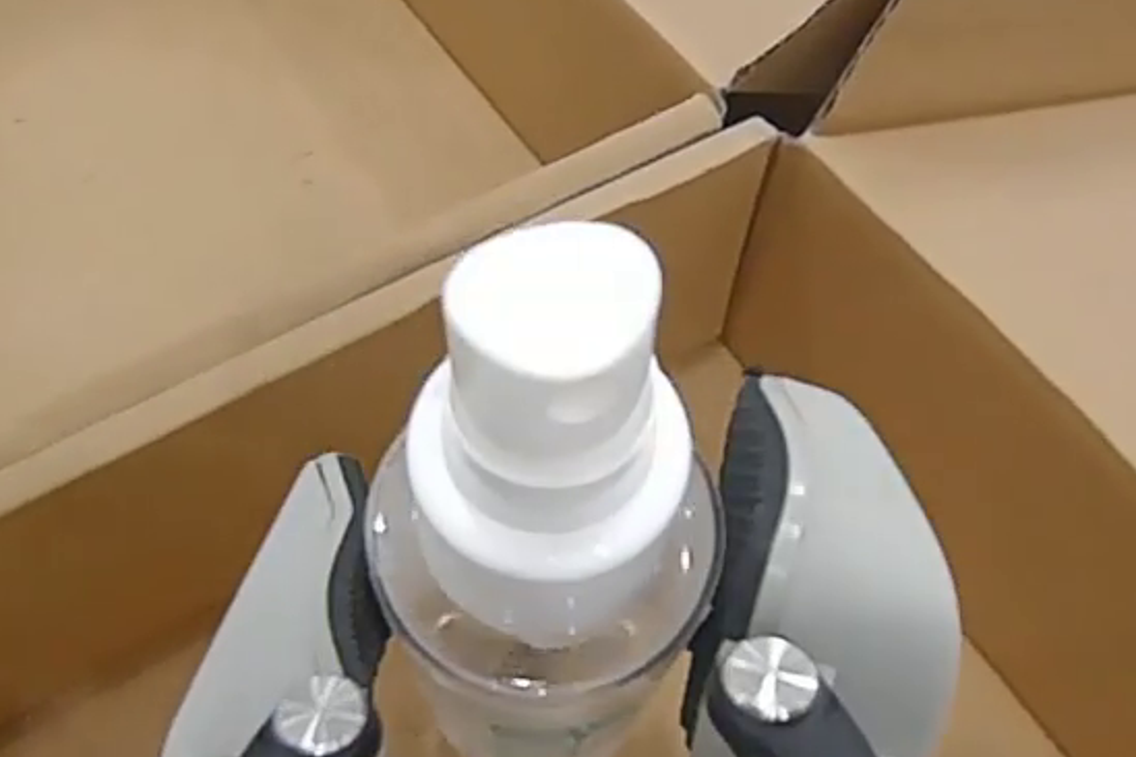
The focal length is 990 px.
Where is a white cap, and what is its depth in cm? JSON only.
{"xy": [553, 453], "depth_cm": 8.4}
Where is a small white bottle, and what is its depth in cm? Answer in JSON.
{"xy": [543, 551], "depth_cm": 9.0}
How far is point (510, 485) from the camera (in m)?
0.086
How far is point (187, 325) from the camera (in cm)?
25.0
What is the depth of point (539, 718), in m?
0.108
